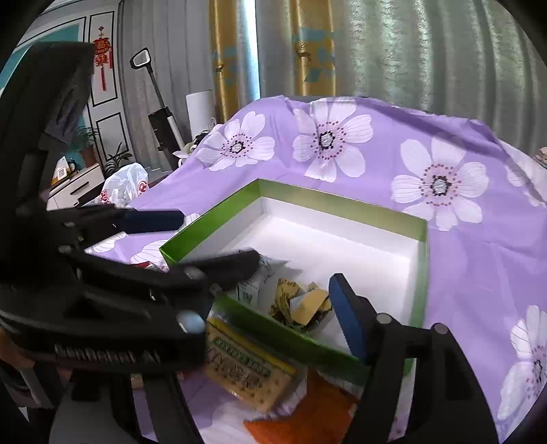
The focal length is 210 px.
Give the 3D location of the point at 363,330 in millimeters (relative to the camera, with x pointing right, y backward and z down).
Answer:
(34, -68, 41)

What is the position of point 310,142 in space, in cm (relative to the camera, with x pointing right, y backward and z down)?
(9.1, -49.9, -20.3)

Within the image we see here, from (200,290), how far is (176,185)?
1.682 feet

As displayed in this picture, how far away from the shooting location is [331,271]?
26.4 centimetres

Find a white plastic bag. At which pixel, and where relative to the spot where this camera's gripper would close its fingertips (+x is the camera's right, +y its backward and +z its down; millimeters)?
(125, 184), offset (-609, -557, -192)

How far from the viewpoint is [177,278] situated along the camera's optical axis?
66 millimetres

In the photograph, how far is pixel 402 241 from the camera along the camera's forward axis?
0.25 m

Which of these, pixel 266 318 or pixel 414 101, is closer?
pixel 266 318

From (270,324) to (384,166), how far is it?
430 mm

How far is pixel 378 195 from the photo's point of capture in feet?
1.38

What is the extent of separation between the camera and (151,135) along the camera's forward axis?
64.06 inches

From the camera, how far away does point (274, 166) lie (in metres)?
0.56

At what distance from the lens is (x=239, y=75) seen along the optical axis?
2.947 feet

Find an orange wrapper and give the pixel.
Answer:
[308, 410]

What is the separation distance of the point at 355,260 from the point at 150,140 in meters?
2.10

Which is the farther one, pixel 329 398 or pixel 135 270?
pixel 329 398

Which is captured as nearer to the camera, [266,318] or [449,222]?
[266,318]

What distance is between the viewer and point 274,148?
1.922 ft

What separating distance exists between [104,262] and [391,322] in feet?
0.38
